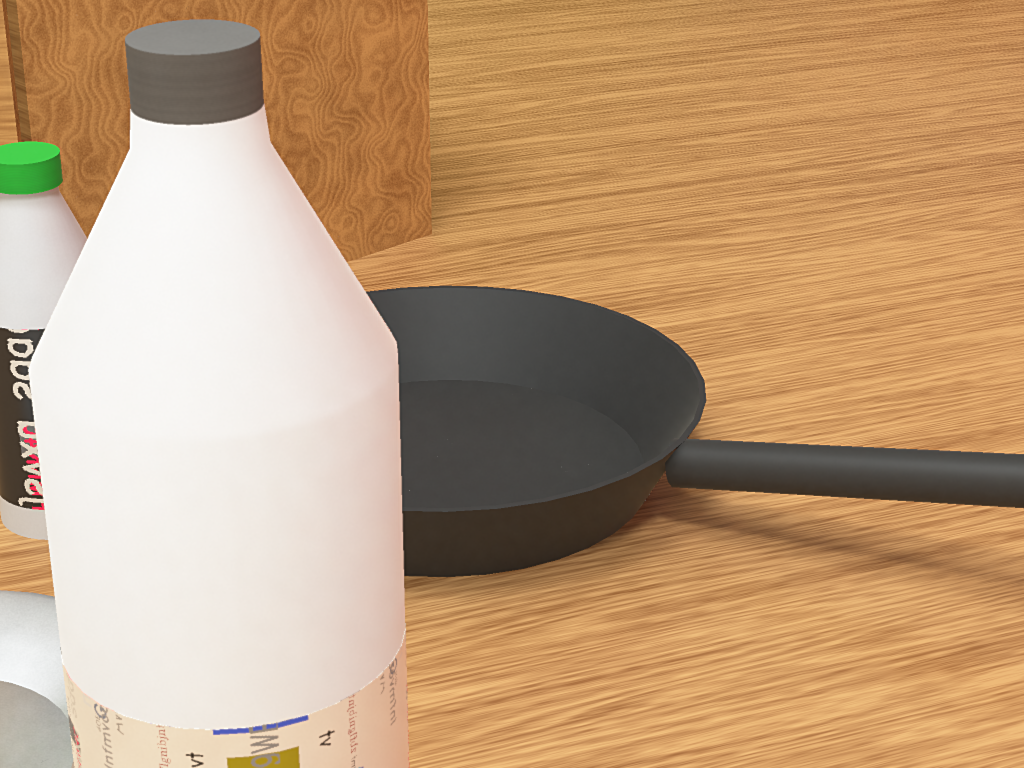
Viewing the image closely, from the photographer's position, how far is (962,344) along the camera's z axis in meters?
1.04

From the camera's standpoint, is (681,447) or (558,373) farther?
(558,373)

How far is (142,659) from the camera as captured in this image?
457 millimetres

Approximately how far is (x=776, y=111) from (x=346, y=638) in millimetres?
1017

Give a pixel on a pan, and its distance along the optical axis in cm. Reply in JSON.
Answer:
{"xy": [587, 422], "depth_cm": 95.0}

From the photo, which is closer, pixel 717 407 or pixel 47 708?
pixel 47 708

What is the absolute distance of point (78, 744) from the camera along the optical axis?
19.26 inches

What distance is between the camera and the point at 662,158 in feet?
4.35

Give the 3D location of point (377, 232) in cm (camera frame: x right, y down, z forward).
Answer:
(-8.0, -9.1, 116.3)

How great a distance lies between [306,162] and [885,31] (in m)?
0.69

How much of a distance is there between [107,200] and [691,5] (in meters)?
1.31

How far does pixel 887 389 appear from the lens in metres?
0.99

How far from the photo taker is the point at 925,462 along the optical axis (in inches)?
30.89

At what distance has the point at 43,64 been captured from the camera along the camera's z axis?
96.8 cm

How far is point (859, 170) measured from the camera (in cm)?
130.4

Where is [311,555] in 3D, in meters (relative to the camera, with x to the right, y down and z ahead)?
(-0.047, 0.040, 0.451)

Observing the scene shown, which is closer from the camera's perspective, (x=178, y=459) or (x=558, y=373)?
(x=178, y=459)

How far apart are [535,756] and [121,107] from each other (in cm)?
45.9
